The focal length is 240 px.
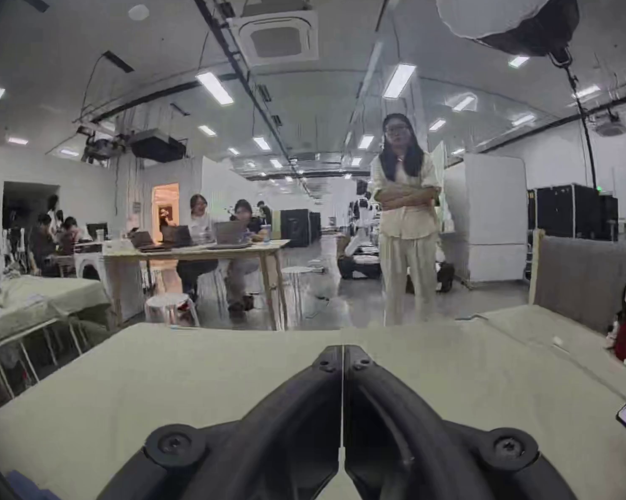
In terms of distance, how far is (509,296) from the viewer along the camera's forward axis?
2.111 m

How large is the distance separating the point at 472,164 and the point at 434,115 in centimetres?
436.7

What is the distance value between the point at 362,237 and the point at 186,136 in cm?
625.4

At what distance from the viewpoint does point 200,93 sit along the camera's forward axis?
199.90 inches

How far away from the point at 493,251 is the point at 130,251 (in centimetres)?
411.6

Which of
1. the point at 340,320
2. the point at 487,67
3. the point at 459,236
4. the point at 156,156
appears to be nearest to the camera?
the point at 340,320

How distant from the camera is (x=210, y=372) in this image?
0.628 metres

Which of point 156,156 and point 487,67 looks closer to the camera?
point 487,67

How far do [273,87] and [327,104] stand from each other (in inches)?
65.25

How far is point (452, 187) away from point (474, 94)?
498.4 centimetres

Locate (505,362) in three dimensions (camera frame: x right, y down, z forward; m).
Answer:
(0.563, 0.346, 0.509)

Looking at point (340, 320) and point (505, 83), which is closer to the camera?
point (340, 320)

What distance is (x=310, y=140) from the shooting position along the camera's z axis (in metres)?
7.866

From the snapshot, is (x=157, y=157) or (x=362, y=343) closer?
(x=362, y=343)

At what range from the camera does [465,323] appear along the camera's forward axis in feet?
2.682

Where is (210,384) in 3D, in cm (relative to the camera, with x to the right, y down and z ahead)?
(-29.4, 37.1, 56.7)

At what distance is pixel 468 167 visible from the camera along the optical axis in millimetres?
2467

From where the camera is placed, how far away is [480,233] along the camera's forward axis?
255.3 cm

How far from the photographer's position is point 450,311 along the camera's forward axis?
6.649 ft

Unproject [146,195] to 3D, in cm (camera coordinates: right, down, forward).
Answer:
(-505.9, -158.2, 609.4)

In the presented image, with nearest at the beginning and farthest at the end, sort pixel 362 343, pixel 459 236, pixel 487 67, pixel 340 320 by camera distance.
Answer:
pixel 362 343 < pixel 340 320 < pixel 459 236 < pixel 487 67

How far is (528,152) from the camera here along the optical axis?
15.726ft

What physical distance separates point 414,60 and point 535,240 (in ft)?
18.853
